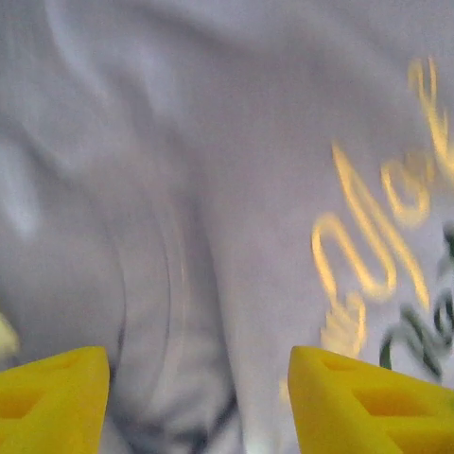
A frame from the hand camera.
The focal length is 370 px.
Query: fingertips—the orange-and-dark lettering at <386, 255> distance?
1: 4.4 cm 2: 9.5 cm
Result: 2: 9.5 cm
